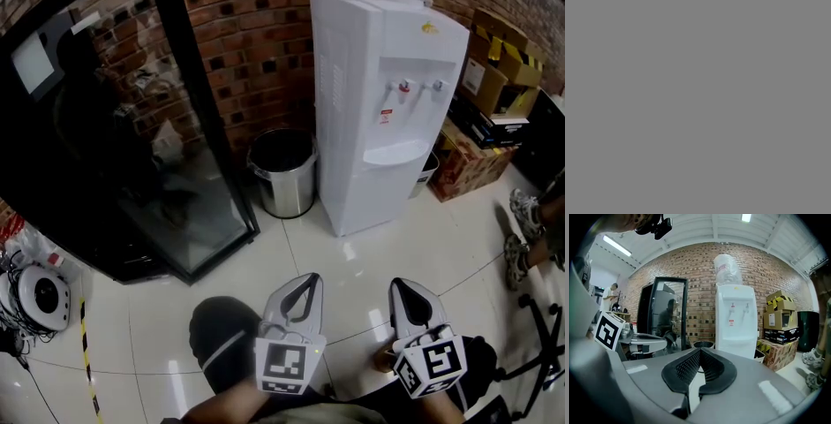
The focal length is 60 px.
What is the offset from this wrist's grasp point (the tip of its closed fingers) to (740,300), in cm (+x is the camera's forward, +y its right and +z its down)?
(28.3, 28.9, -17.7)

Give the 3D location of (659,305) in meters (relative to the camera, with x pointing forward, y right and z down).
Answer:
(0.555, -0.425, -0.123)

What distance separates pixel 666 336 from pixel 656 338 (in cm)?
53.0

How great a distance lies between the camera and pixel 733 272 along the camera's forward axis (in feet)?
1.424

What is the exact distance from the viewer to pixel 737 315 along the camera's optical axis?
41.3 centimetres

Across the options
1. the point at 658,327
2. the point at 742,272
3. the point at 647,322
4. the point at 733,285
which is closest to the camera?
the point at 733,285

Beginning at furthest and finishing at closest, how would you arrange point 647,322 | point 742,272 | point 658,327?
1. point 742,272
2. point 658,327
3. point 647,322

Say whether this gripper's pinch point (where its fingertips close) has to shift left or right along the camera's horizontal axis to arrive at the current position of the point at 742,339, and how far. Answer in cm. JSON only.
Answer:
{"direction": "right", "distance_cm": 29.1}

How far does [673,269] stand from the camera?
100.3cm

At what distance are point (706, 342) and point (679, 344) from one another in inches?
13.30

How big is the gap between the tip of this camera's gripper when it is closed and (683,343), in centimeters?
52.4

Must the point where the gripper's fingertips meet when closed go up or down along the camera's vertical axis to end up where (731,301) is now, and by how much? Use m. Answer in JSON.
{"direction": "up", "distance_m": 0.172}

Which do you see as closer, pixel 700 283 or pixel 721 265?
pixel 721 265

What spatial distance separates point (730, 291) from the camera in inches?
15.64

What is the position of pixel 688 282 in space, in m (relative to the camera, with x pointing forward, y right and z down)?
(0.920, -0.199, -0.587)

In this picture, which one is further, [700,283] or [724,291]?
[700,283]

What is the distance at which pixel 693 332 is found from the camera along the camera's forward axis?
855 millimetres

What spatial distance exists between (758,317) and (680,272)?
149.6 cm

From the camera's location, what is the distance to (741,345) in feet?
1.199

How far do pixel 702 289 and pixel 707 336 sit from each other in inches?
26.92

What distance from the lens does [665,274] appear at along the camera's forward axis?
101.8 centimetres

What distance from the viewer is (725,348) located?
38.2 cm

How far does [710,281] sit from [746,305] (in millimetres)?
691

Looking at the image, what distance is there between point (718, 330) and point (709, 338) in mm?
457

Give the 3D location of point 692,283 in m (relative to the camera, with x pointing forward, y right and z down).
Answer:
(0.905, -0.128, -0.537)

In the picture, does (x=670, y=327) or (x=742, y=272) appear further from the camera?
(x=742, y=272)

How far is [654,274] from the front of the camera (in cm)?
108.9
